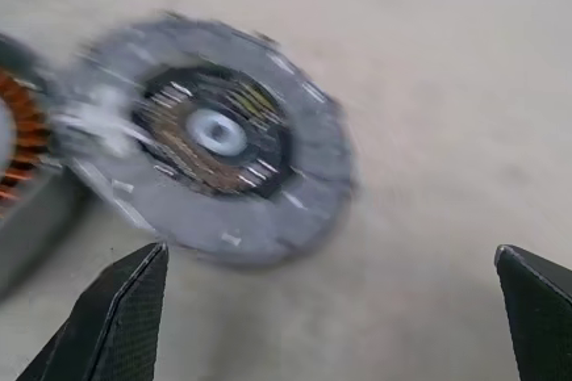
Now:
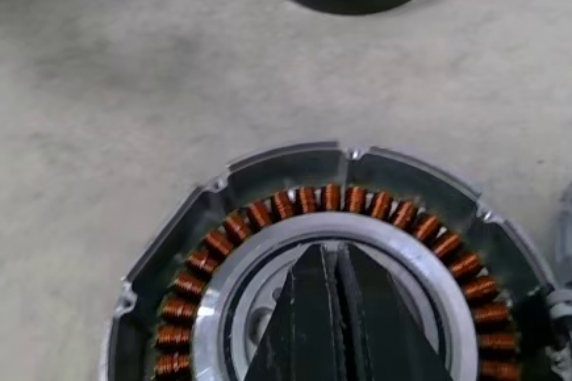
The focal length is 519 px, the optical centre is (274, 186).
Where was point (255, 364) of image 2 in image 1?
on the gripper
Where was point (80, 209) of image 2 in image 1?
out of view
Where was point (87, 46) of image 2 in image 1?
out of view
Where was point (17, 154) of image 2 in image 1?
out of view
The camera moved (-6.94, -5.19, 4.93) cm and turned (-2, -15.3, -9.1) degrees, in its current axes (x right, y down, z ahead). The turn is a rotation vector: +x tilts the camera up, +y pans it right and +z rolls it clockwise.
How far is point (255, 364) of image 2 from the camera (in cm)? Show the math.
In image 1: it moves with the camera, so can't triangulate
Depth ≈ 7.1 cm
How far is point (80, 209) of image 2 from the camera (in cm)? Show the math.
In image 1: out of view, so can't triangulate
Depth ≈ 15.3 cm
